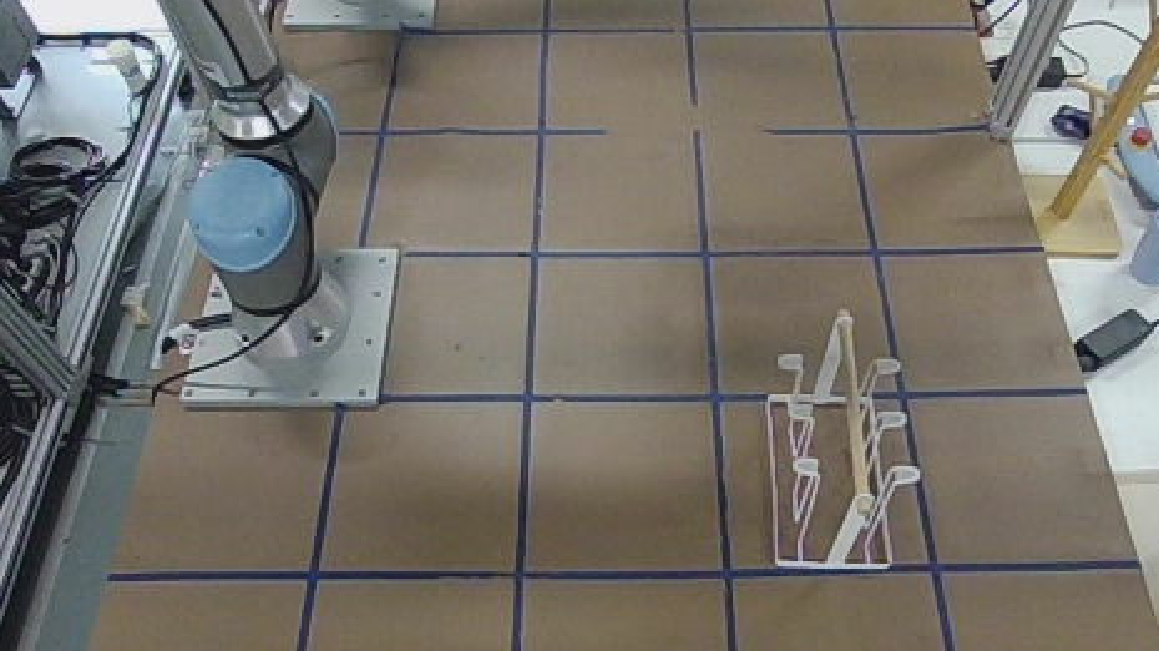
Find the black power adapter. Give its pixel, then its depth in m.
(1130, 327), 1.304 m
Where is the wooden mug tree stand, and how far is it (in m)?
(1075, 210), 1.407 m
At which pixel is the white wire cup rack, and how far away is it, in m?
(833, 482), 1.115 m
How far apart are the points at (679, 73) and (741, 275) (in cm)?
43.2
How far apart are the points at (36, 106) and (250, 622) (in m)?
2.084
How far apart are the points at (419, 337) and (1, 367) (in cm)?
124.0
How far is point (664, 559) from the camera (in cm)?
106.7
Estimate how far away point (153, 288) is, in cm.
228.0
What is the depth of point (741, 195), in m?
1.351
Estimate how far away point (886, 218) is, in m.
1.329
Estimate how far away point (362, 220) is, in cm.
133.5
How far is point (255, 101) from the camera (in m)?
1.033
